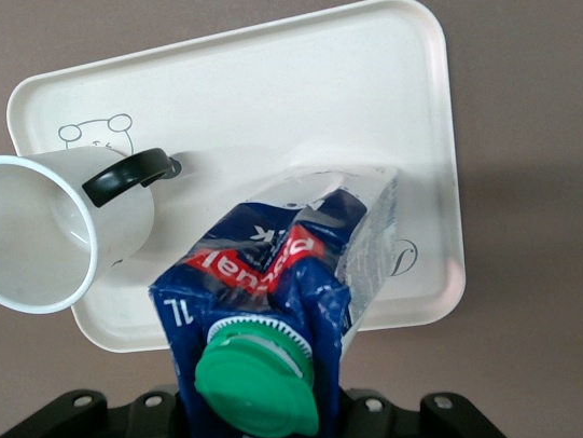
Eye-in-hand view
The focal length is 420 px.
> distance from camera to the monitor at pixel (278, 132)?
I don't see any monitor in this image.
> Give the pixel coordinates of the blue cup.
I can't see the blue cup here.
> Can you see the milk? (yes/no)
yes
